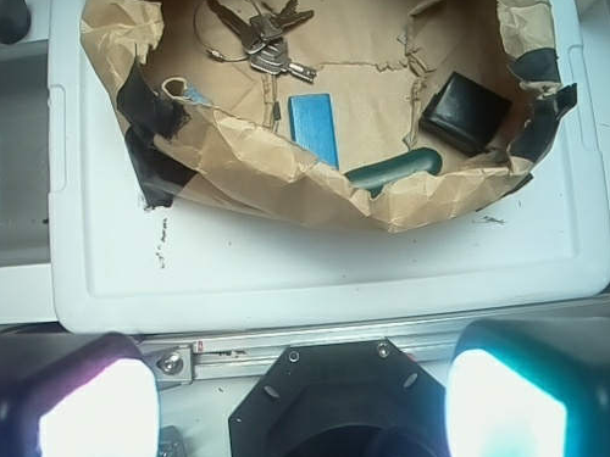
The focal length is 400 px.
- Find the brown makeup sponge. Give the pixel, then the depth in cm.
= No brown makeup sponge in this image
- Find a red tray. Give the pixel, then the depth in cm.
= Not in frame
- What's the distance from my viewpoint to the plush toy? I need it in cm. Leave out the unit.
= Not found
